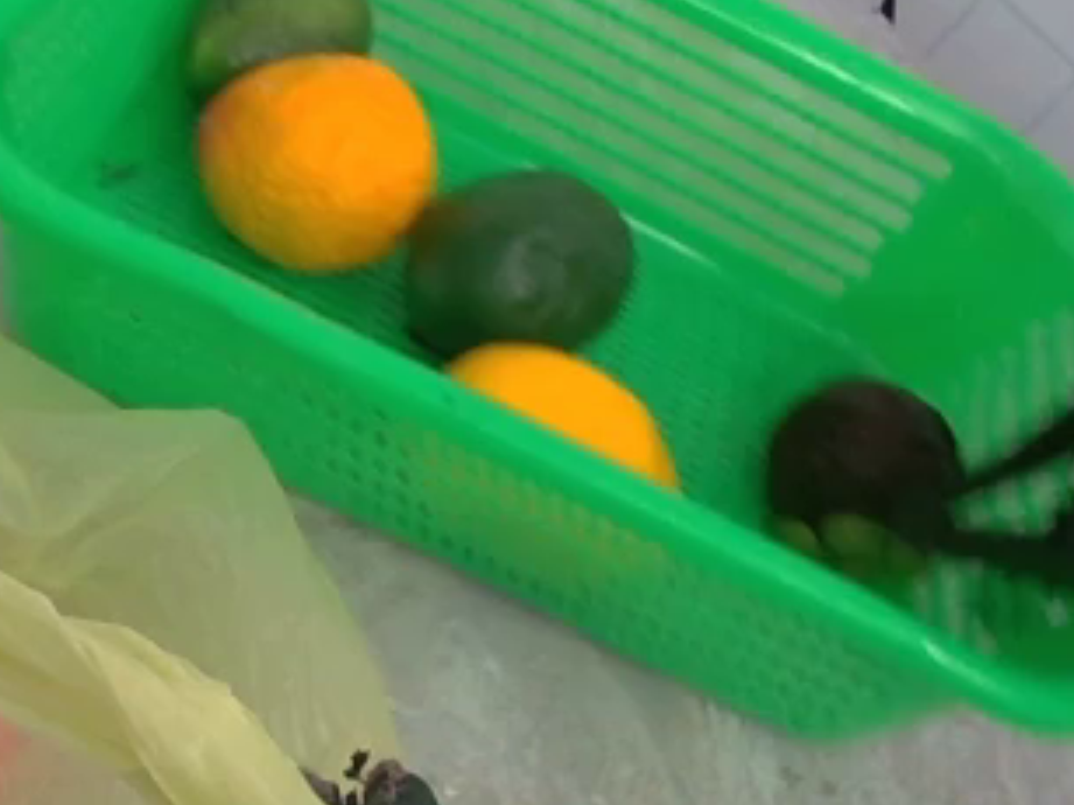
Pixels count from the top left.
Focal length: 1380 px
Is the claim 'the orange fruit at <320, 162> is not on the right side of the photo' correct?
1: yes
2: no
1
If you counted objects on each side of the photo's vertical midline, which side's count, left or right, would include the green basket at <834, 218>?
1: left
2: right
2
